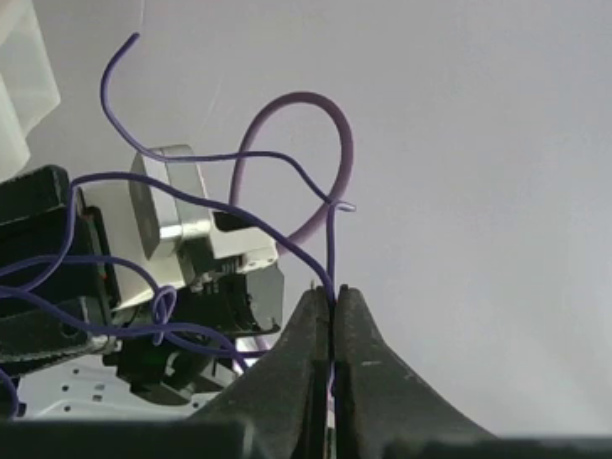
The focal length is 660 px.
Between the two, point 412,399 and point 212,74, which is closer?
point 412,399

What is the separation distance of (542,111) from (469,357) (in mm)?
354

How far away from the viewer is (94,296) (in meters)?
0.295

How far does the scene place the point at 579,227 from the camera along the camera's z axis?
2.921 ft

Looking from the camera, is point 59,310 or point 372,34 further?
point 372,34

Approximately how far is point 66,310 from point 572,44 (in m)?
0.786

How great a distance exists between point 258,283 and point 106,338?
90 millimetres

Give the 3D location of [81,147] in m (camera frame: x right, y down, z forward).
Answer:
(-0.303, -0.112, 0.903)

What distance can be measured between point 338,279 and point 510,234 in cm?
24.5

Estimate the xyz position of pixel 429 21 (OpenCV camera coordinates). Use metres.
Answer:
(0.165, -0.278, 0.861)

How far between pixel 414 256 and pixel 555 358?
25.0cm

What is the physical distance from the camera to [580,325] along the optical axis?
0.910m

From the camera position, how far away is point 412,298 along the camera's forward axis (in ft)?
3.001

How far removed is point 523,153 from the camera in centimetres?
88.0

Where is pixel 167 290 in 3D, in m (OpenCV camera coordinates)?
(-0.066, 0.029, 0.319)

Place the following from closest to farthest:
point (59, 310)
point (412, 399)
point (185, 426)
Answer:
1. point (185, 426)
2. point (412, 399)
3. point (59, 310)

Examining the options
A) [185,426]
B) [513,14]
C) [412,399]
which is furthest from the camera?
[513,14]

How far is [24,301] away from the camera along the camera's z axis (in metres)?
0.295

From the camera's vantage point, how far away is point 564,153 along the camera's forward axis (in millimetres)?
877

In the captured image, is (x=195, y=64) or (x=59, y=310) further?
(x=195, y=64)

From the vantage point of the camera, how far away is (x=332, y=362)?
100 millimetres

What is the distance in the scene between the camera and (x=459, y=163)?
886 millimetres

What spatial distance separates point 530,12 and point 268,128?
384mm
